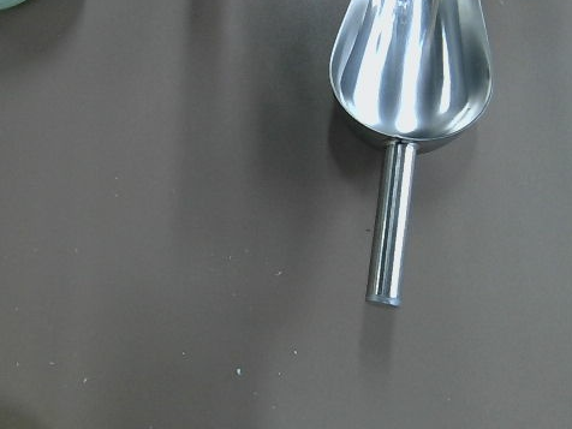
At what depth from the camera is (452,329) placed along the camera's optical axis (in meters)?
0.354

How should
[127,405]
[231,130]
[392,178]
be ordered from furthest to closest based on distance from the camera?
[231,130] → [127,405] → [392,178]

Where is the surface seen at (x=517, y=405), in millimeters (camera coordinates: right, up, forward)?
(139, -115, 347)

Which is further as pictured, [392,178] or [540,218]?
[540,218]

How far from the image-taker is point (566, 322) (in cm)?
35.4

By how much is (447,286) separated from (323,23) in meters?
0.196

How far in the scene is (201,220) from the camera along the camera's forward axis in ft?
1.197

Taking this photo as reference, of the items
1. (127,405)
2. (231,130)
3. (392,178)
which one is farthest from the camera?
(231,130)

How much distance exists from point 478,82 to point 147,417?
0.955ft

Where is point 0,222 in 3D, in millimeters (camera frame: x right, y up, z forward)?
(-193, -6, 365)

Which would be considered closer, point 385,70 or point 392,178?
point 392,178

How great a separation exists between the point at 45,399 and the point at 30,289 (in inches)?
2.79

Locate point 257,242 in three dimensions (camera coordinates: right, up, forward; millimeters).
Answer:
(-19, -18, 363)

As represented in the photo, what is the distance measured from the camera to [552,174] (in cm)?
36.9

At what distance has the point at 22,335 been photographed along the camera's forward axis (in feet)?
1.160

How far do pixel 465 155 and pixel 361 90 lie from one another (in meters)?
0.084

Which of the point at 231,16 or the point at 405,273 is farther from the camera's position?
the point at 231,16

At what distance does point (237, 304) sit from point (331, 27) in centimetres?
20.1

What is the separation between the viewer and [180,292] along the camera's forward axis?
0.358 metres

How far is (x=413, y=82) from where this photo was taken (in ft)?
1.168

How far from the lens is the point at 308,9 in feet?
1.275

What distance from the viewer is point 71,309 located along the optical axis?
356mm

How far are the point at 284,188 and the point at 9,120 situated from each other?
19.9 centimetres
